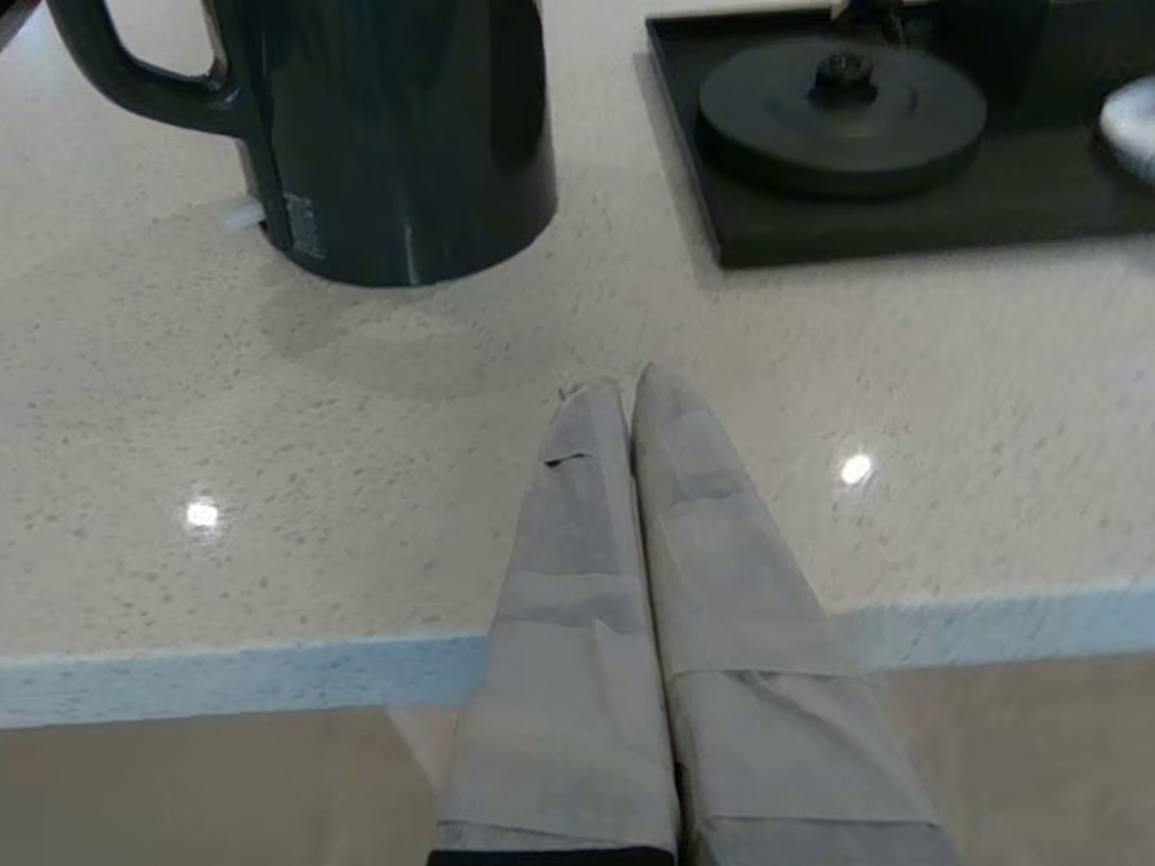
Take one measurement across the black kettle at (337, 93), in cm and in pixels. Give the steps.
Actual size ≈ 17.0 cm
Edges: (103, 93), (546, 93)
Size in the image = 546 - 103 = 443 px
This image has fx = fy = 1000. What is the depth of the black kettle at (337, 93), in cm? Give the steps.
Distance from the camera = focal length × actual size / size in the image = 1000 × 17.0 / 443 = 38.4 cm
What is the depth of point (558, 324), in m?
0.418
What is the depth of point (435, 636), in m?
0.313
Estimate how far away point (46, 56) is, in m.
0.645
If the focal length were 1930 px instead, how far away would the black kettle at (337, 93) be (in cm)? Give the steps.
Distance from the camera = focal length × actual size / size in the image = 1930 × 17.0 / 443 = 74.1 cm
